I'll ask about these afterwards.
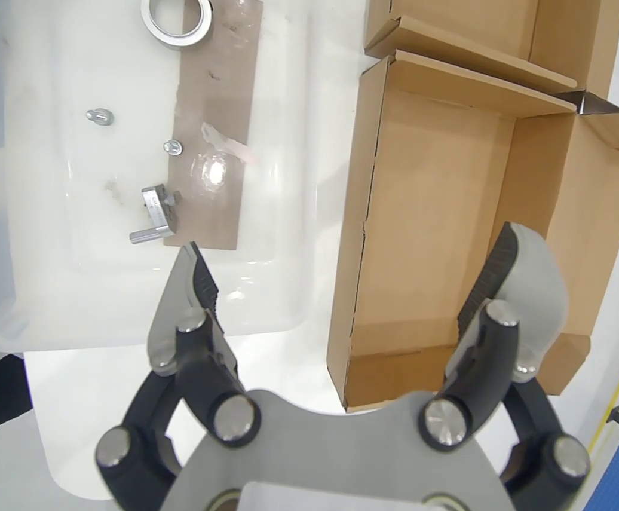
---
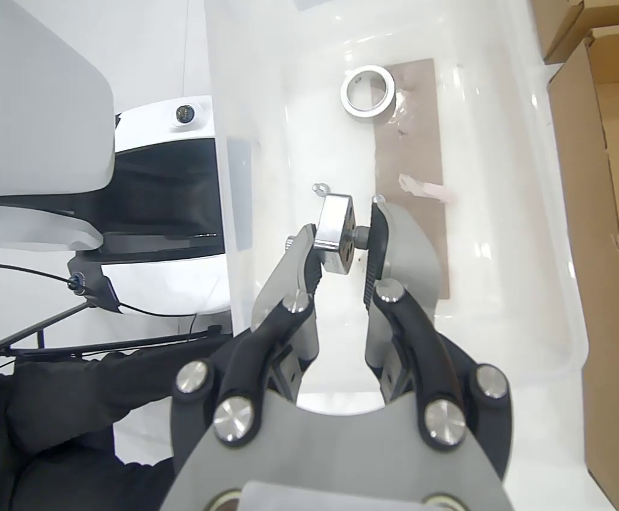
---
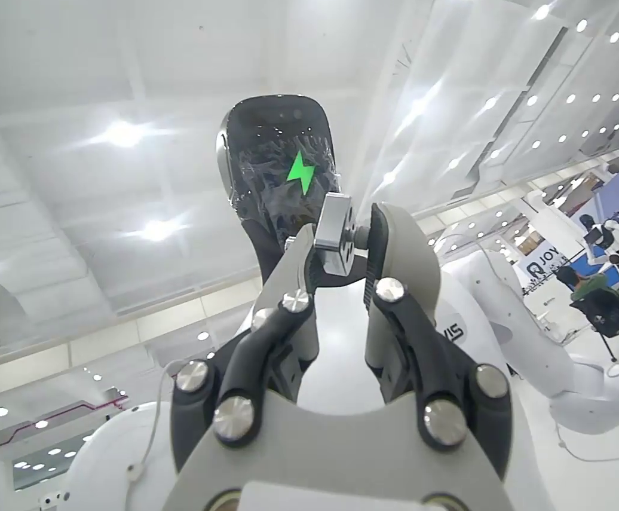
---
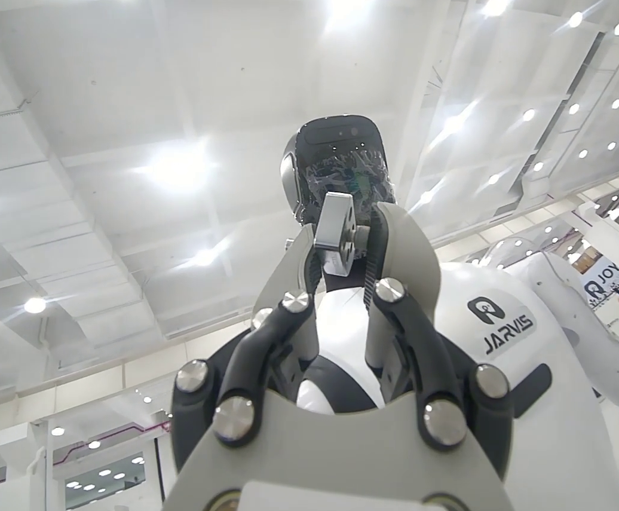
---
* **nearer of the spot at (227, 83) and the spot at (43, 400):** The spot at (227, 83)
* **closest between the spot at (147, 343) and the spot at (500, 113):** The spot at (500, 113)
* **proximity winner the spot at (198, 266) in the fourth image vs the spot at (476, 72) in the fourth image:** The spot at (476, 72) in the fourth image
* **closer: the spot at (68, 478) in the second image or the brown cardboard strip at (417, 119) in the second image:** The brown cardboard strip at (417, 119) in the second image
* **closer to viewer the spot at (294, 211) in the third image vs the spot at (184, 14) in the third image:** The spot at (294, 211) in the third image
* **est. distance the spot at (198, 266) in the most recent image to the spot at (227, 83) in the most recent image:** 249.9 cm
